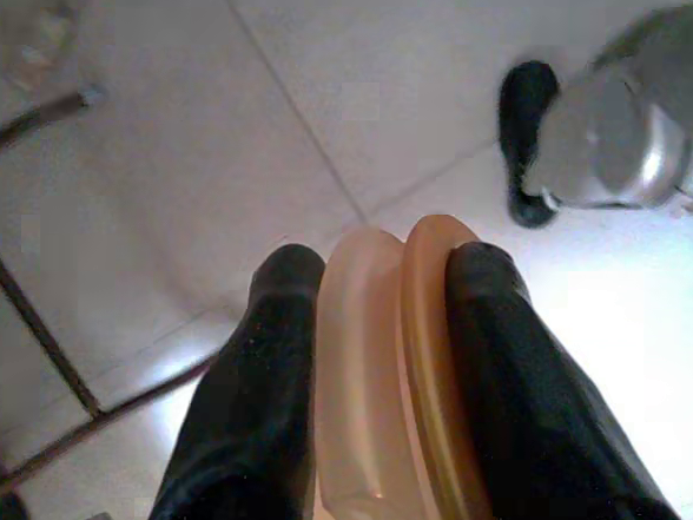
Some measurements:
Report the depth difference of the spot at column 521, row 30 with respect to the spot at column 508, row 283. Give it in meters. Return JSON.
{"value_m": 0.452}
Report the depth difference of the spot at column 671, row 298 with respect to the spot at column 455, row 420. Give it in meters. Return JSON.
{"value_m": 0.512}
Report the depth difference of the spot at column 226, row 61 with respect to the spot at column 582, row 127. Give it in meters. Return JSON.
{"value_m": 0.310}
What's the depth of the spot at column 657, row 237 in this frame (meters)? Return JSON.
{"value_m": 0.562}
How long would a straight line from the spot at column 455, row 420 to the spot at column 671, row 298 be (meters)? Return JSON.
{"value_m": 0.636}
How far is the spot at column 521, row 30 from the spot at column 508, row 283 (meters)? Return JSON.
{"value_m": 0.548}
